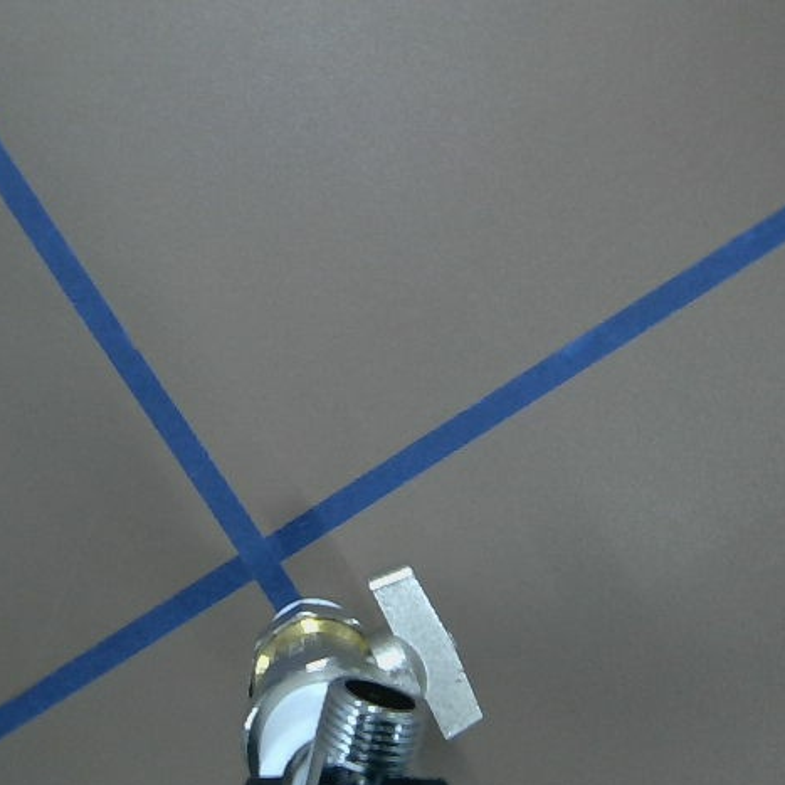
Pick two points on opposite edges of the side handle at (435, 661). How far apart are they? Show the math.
True span ≈ 4.6 cm
Edges: (391, 572), (468, 728)
Span in the image = √((468 − 391)² + (728 − 572)²) = 174 px
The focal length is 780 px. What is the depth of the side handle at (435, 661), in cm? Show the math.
Distance = focal length × true span ÷ span in the image = 780 × 4.6 ÷ 174 = 20.6 cm
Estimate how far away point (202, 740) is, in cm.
26.4
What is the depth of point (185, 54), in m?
0.259
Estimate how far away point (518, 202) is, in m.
0.255
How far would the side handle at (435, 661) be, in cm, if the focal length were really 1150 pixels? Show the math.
Distance = focal length × true span ÷ span in the image = 1150 × 4.6 ÷ 174 = 30.4 cm
